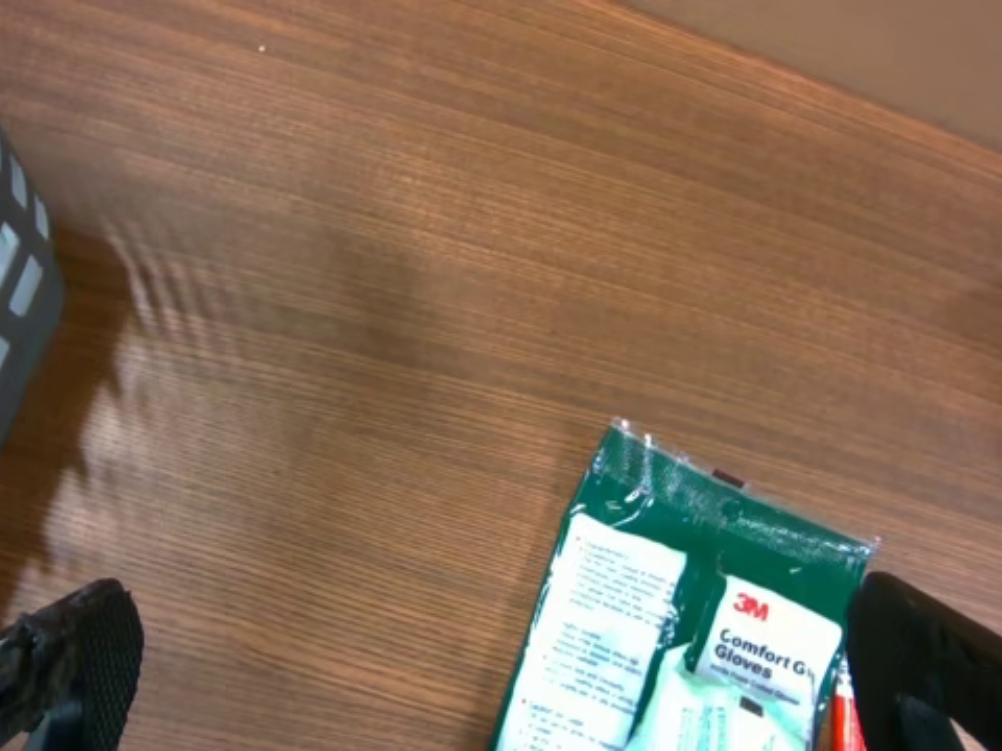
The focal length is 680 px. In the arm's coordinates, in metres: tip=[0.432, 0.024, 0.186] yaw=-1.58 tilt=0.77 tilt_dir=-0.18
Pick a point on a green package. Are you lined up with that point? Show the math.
Green package: pixel (685, 555)
Where the gripper would land if it went straight down: (412, 596)
Offset right in the picture ≈ 0.117 m
Offset up in the picture ≈ 0.018 m
Picture right, in the arm's axes = (cos(yaw), sin(yaw)) = (cos(-1.58), sin(-1.58)) = (-0.009, -1.000)
Picture up, in the arm's axes = (-sin(yaw), cos(yaw)) = (1.000, -0.009)
Move = offset right × picture right + offset up × picture up = 0.117 × (-0.009, -1.000) + 0.018 × (1.000, -0.009) = (0.017, -0.117) m
Target = tip + move = (0.432, 0.024) + (0.017, -0.117) = (0.449, -0.093) m
Distance to move = √(0.017² + (-0.117)²) = 0.118 m
Lined up (within 0.02 m)? 0.118 ≥ 0.02, so no
